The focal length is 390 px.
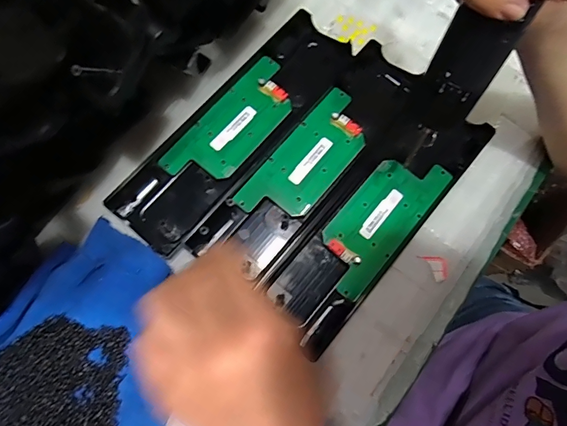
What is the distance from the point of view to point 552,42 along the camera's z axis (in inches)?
9.02

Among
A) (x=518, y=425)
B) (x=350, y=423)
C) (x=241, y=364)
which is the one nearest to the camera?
(x=241, y=364)

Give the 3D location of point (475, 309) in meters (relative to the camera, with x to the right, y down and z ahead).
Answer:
(0.245, 0.123, 0.499)

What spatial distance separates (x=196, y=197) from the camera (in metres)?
0.34

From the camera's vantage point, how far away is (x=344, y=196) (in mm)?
339

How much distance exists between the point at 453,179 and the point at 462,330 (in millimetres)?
222

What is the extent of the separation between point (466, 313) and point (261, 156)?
1.147ft

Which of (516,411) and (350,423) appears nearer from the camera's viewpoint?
(516,411)

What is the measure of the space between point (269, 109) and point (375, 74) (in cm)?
10.6

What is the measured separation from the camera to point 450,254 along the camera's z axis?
13.04 inches

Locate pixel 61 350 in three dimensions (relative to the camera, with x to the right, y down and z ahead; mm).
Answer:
(-165, 102, 291)

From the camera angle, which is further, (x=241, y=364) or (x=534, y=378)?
(x=534, y=378)

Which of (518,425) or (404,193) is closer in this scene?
(518,425)

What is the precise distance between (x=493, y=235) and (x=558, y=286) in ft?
2.89

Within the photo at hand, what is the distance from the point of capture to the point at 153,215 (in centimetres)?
33.1

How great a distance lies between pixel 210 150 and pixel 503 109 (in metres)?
0.27

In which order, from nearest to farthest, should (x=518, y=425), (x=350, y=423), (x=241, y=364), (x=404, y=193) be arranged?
(x=241, y=364)
(x=518, y=425)
(x=350, y=423)
(x=404, y=193)

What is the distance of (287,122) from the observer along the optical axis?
0.35m

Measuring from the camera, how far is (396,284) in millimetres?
319

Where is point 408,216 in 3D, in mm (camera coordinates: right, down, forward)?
(103, 3, 324)

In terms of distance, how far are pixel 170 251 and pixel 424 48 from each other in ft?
0.98

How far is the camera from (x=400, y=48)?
14.94 inches

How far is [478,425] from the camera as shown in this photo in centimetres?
28.4
